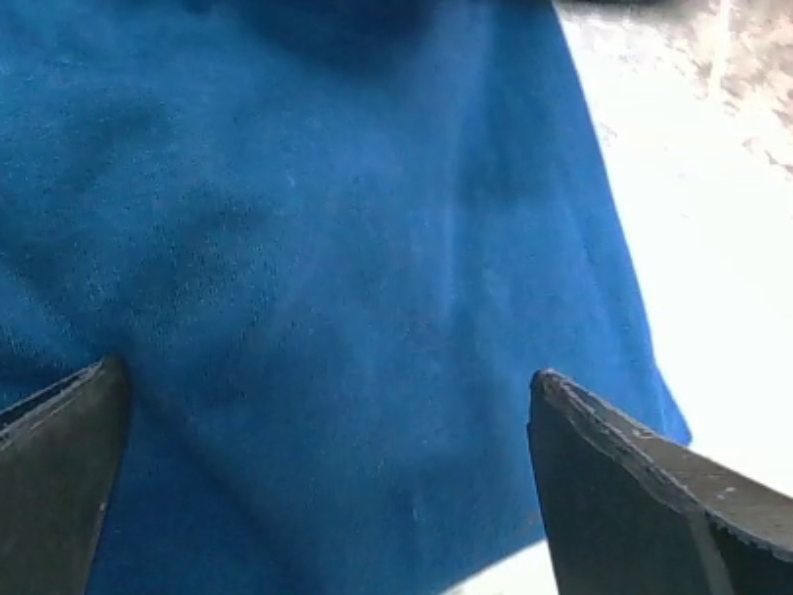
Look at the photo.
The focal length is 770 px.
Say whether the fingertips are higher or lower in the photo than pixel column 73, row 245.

In the photo, the fingertips appear lower than pixel column 73, row 245.

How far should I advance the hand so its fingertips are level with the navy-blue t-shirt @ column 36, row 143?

Looks like 31 millimeters.

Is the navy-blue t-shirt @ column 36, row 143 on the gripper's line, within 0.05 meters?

No

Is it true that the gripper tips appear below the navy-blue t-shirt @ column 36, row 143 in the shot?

Yes.

